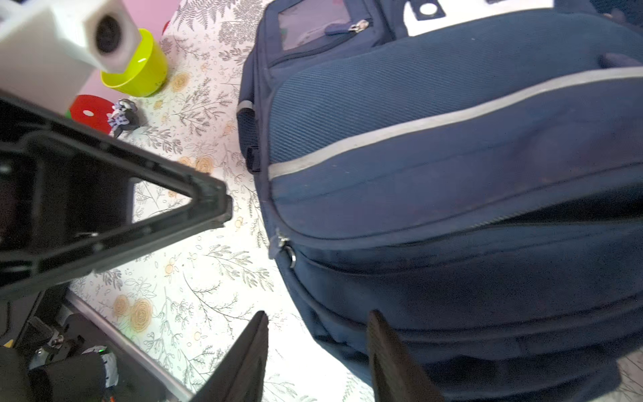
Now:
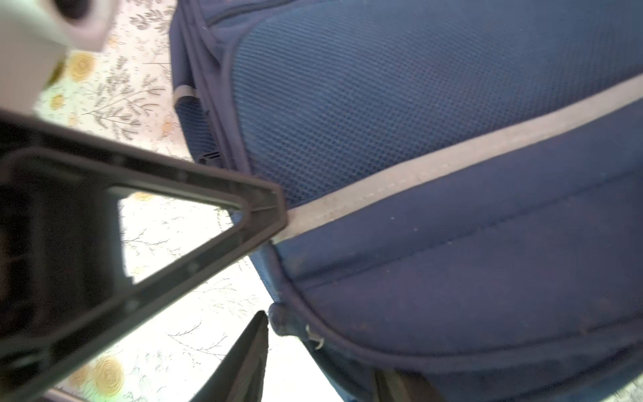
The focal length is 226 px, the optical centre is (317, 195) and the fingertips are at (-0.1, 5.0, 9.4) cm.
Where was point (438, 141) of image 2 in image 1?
[379, 126]
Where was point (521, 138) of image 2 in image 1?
[439, 122]
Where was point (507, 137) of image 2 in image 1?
[429, 121]
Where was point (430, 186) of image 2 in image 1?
[366, 148]
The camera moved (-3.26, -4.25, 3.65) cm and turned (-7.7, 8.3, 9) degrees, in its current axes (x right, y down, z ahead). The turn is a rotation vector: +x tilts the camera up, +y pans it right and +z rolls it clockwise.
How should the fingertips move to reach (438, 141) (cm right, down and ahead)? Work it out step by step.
Same point in image 1: (379, 126)
Lens distortion: small
Corrected for the turn = (379, 126) rotated by (7.7, -8.3, -9) degrees = (333, 87)
Disparity in x = 333 - 438 = -105 px
Pixels from centre = 333 - 317 = 16 px
Depth = (focal length · move right - pixels from centre · move ahead) / disparity = (226 · (-3.26) - 16 · 3.65) / (-105) = (-736.76 - 58.4) / (-105) = -795.16 / (-105) = 7.6 cm
Right of the camera = (x - centre x) · depth / focal length = (438 - 317) · 7.6 / 226 = 4.1 cm
Down from the camera = (y - centre y) · depth / focal length = (141 - 195) · 7.6 / 226 = -1.8 cm
Offset = (right, down, depth) - fingertips = (4.1, -1.8, 7.6) - (-0.1, 5.0, 9.4) = (4.2, -6.8, -1.8) cm
If I closed now, would that point be between the fingertips? no
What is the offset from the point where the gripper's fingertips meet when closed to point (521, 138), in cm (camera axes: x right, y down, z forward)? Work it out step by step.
Same point in image 1: (439, 122)
Lens distortion: small
Corrected for the turn = (439, 122) rotated by (7.7, -8.3, -9) degrees = (390, 77)
Disparity in x = 390 - 521 = -131 px
Pixels from centre = 390 - 317 = 73 px
Depth = (focal length · move right - pixels from centre · move ahead) / disparity = (226 · (-3.26) - 73 · 3.65) / (-131) = (-736.76 - 266.45) / (-131) = -1003.21 / (-131) = 7.7 cm
Right of the camera = (x - centre x) · depth / focal length = (521 - 317) · 7.7 / 226 = 7.0 cm
Down from the camera = (y - centre y) · depth / focal length = (138 - 195) · 7.7 / 226 = -1.9 cm
Offset = (right, down, depth) - fingertips = (7.0, -1.9, 7.7) - (-0.1, 5.0, 9.4) = (7.1, -6.9, -1.7) cm
If I closed now, would that point be between the fingertips? no
